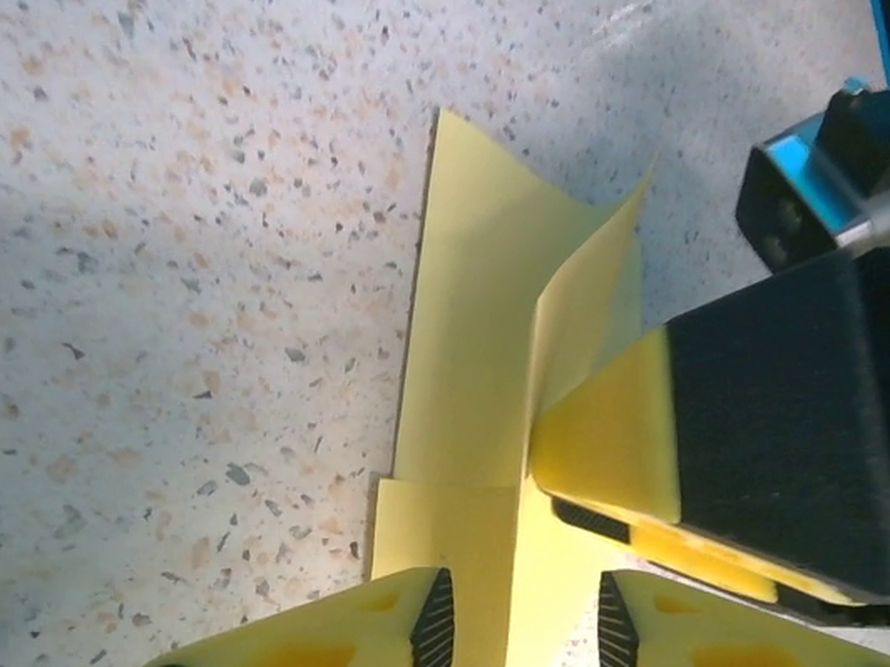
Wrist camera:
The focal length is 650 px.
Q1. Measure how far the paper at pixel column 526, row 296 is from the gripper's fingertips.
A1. It's 0.107 m.

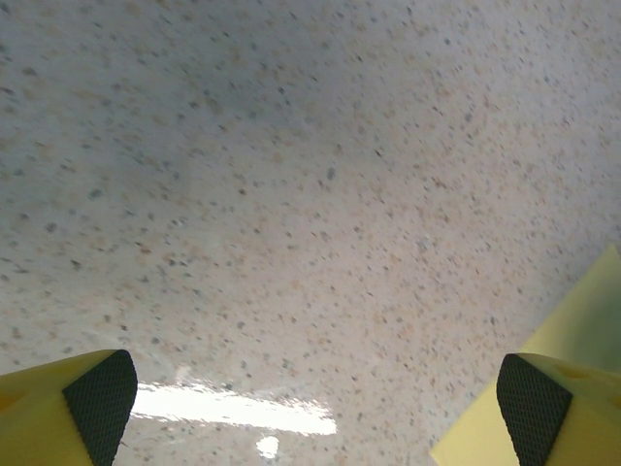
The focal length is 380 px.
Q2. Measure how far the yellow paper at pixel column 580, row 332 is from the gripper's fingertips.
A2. It's 0.249 m.

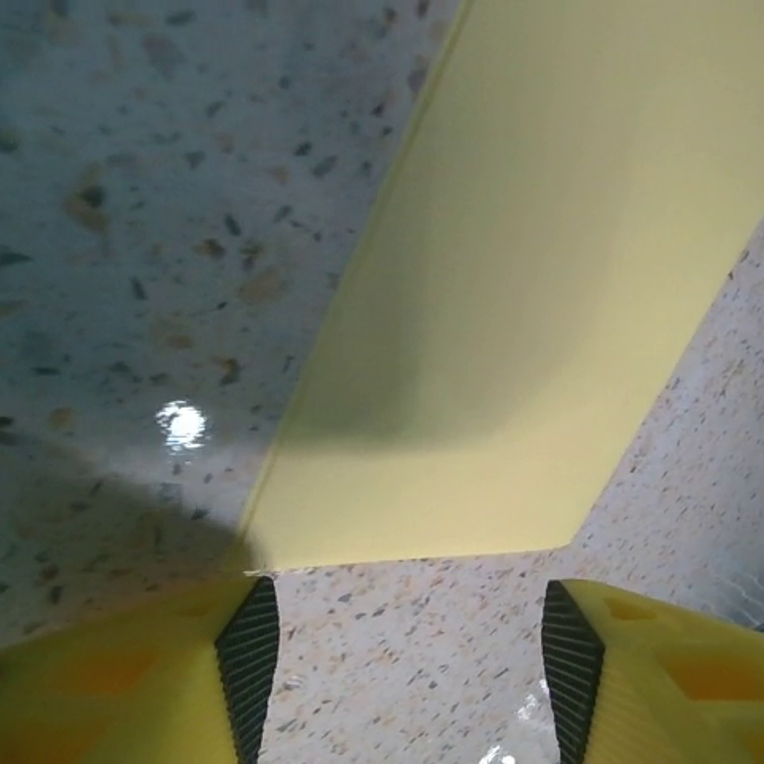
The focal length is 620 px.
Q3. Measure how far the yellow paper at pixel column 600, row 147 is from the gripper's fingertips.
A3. It's 0.076 m.

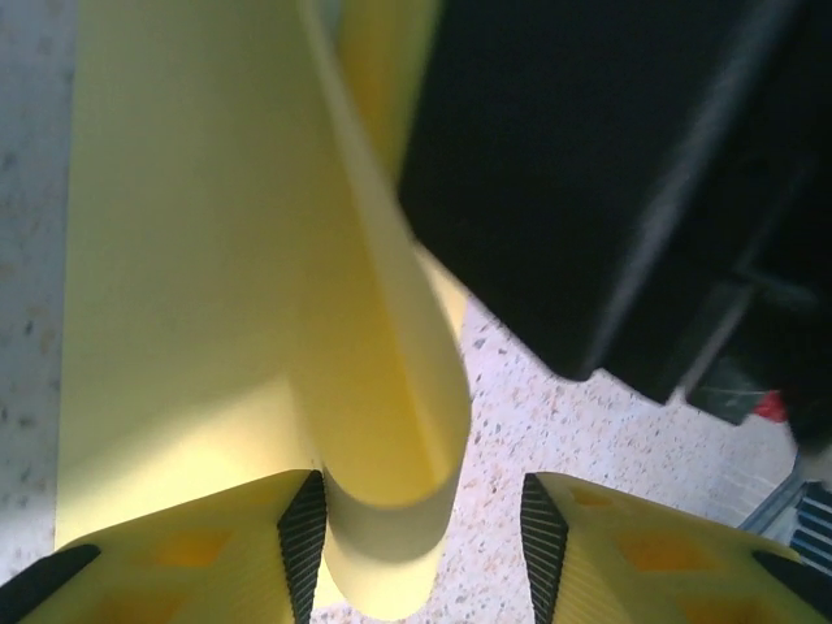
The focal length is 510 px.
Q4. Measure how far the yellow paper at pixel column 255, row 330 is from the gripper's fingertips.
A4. It's 0.050 m.

